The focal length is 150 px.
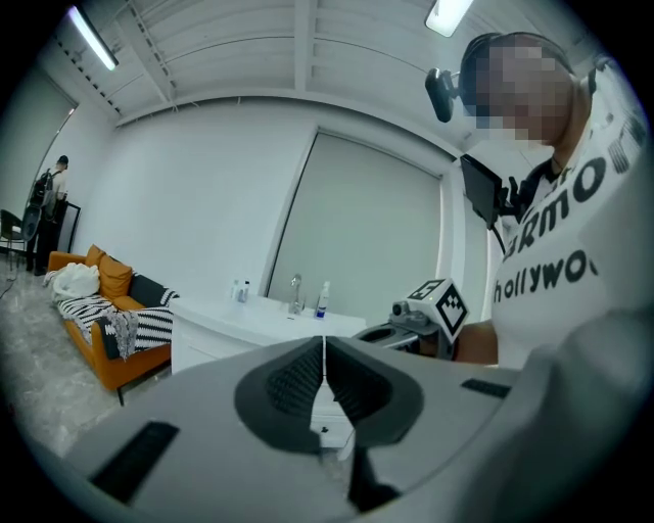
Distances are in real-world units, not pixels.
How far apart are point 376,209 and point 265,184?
3.218 ft

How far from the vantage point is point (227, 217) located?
1.003 meters

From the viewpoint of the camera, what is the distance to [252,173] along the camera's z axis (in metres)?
1.058

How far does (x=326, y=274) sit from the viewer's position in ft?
4.063

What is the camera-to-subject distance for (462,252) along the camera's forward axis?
1.257 meters

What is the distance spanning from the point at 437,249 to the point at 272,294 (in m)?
1.666

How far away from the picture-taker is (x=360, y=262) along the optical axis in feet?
4.208

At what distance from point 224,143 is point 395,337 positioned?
1.790 metres

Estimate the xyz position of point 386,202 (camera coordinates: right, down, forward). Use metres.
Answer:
(0.593, -0.573, 1.366)

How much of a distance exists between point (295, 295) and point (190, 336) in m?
0.604

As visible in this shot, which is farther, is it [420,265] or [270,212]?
[420,265]

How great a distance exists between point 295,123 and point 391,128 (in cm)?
100.7

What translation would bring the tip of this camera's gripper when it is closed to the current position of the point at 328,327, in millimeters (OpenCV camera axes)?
(13, 319, 732)

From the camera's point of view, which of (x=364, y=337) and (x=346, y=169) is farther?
(x=346, y=169)

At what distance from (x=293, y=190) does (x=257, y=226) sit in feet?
1.493

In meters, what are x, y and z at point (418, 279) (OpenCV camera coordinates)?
(0.901, 0.164, 1.348)

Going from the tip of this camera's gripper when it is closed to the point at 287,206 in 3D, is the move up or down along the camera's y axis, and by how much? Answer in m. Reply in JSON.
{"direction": "up", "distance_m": 0.501}

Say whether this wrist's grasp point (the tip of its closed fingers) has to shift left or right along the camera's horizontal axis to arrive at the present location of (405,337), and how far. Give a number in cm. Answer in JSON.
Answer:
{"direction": "right", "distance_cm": 8.9}

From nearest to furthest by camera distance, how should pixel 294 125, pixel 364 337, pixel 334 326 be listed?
pixel 364 337
pixel 334 326
pixel 294 125

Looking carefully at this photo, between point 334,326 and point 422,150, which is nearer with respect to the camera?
point 334,326

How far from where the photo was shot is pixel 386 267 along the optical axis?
1312 mm

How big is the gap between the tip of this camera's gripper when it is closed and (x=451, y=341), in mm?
157

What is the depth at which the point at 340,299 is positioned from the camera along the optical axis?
4.058 feet

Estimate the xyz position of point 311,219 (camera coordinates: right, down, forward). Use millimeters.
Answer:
(-115, -363, 1259)

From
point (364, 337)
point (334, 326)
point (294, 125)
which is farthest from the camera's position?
point (294, 125)

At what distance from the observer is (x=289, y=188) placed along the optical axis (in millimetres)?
1102

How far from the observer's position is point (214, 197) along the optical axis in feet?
3.291
